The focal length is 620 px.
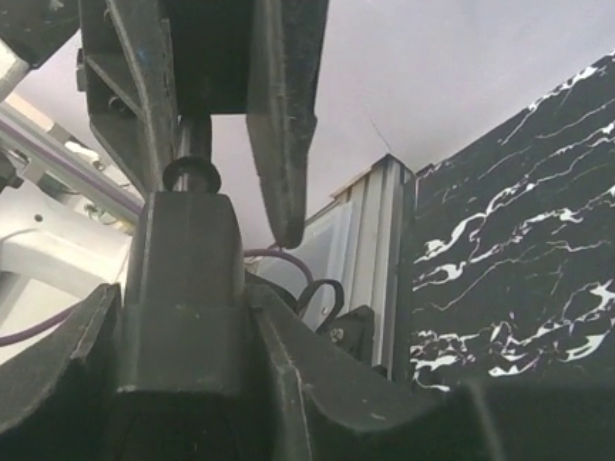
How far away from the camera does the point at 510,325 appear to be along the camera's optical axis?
46.8cm

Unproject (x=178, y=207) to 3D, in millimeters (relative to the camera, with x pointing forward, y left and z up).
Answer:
(127, 27, 5)

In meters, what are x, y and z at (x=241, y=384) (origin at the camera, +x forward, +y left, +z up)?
(0.092, 0.010, -0.023)

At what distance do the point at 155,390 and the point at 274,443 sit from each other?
0.027 meters

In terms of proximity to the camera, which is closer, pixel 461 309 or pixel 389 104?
pixel 461 309

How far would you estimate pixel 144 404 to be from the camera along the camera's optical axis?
87mm

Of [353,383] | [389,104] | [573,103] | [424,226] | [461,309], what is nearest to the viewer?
[353,383]

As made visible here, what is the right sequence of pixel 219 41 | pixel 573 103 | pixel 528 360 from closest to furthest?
pixel 219 41
pixel 528 360
pixel 573 103

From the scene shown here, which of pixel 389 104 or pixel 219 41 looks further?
pixel 389 104

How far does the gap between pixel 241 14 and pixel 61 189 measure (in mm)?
679

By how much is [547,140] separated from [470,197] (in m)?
0.078

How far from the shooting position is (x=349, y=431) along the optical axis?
0.201 feet

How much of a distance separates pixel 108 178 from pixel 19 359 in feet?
2.447

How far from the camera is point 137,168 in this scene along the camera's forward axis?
0.598 feet

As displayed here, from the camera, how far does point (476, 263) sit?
0.535 metres

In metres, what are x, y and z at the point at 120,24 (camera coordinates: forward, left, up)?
(0.151, 0.048, 0.053)

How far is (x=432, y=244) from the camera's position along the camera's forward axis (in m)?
0.596

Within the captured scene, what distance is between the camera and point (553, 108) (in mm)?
586

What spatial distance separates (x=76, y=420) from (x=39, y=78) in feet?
2.439

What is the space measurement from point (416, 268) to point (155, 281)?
500 mm

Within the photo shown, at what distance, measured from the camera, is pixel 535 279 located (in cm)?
47.6

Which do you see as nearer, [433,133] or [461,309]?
[461,309]

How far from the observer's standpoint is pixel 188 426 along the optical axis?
3.52 inches
